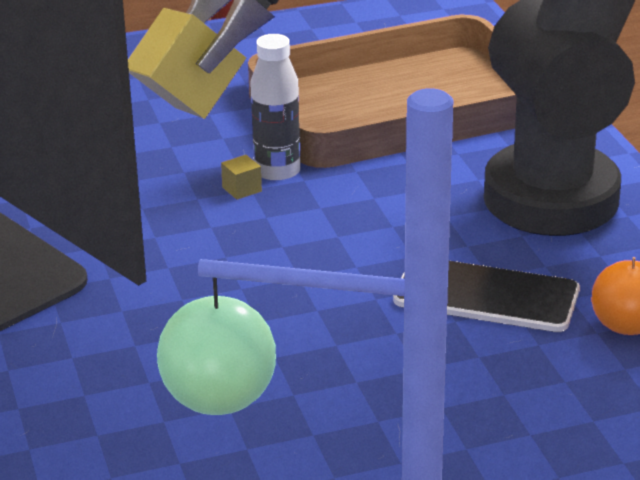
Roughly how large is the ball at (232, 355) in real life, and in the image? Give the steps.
Physical span ~ 6.5 cm
Endpoints: (157, 355), (275, 355)
Apparent span = 275 - 157 = 118 px
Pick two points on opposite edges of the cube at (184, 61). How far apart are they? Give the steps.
Physical span ~ 8.3 cm
Endpoints: (145, 34), (224, 89)
Apparent span = sqrt((224 - 145)**2 + (89 - 34)**2) = 96 px
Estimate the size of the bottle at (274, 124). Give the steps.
Physical span ~ 14.1 cm
Endpoints: (273, 34), (276, 179)
Apparent span = sqrt((276 - 273)**2 + (179 - 34)**2) = 145 px
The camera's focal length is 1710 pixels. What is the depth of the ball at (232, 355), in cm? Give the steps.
Depth = focal length * physical span / apparent span = 1710 * 6.5 / 118 = 94.2 cm
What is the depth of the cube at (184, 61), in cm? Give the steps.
Depth = focal length * physical span / apparent span = 1710 * 8.3 / 96 = 147.8 cm
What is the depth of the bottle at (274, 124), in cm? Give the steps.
Depth = focal length * physical span / apparent span = 1710 * 14.1 / 145 = 166.3 cm
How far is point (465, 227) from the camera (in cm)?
156.5
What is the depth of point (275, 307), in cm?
146.2
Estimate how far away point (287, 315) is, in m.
1.452
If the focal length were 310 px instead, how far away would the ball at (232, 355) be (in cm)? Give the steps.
Depth = focal length * physical span / apparent span = 310 * 6.5 / 118 = 17.1 cm
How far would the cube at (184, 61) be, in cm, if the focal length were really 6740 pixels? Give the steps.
Depth = focal length * physical span / apparent span = 6740 * 8.3 / 96 = 582.7 cm
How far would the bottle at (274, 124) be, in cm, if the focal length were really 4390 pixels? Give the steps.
Depth = focal length * physical span / apparent span = 4390 * 14.1 / 145 = 426.9 cm
